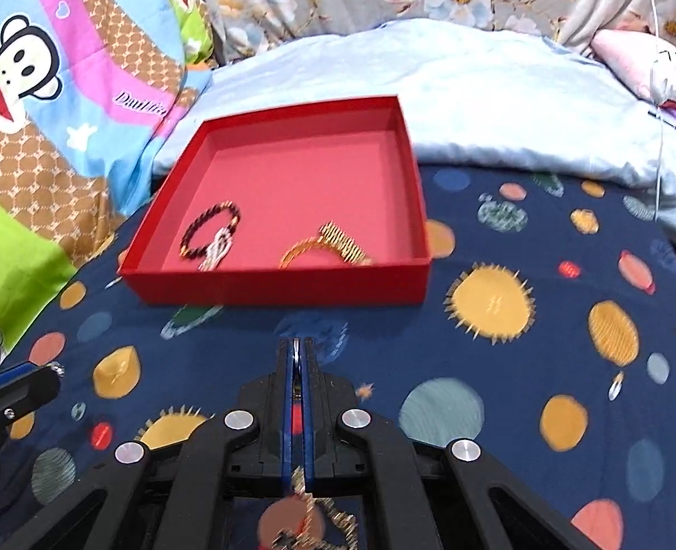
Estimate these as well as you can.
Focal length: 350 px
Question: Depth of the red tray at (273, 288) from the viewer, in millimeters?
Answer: 244 millimeters

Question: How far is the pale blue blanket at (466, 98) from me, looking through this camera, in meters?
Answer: 0.487 meters

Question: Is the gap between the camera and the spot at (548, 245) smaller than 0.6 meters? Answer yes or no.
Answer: Yes

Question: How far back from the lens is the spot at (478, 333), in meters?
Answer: 0.228 meters

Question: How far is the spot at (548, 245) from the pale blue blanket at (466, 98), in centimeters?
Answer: 32.5 centimeters

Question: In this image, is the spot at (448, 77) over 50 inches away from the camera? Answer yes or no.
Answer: No

